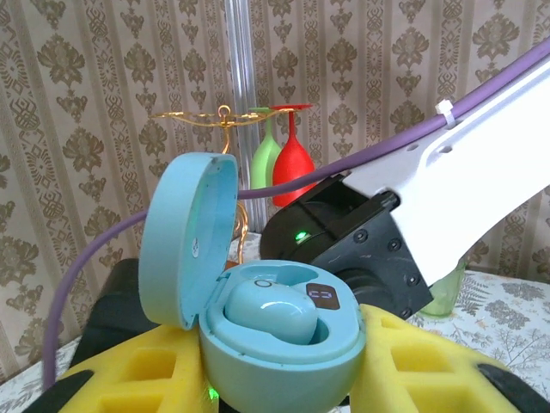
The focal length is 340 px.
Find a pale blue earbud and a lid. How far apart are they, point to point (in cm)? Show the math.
Pale blue earbud: pixel (266, 305), depth ≈ 7.2 cm
Lid: pixel (186, 225), depth ≈ 6.0 cm
Difference in the image plane ≈ 2.3 cm
Depth difference = 7.2 - 6.0 = 1.2 cm
Total distance = √(difference in the image plane² + depth difference²) = √(2.3² + 1.2²) = 2.6 cm
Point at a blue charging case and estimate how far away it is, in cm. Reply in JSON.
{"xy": [262, 373], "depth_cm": 6.2}
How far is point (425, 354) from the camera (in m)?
0.068
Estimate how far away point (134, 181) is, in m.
0.638
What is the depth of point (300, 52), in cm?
77.1
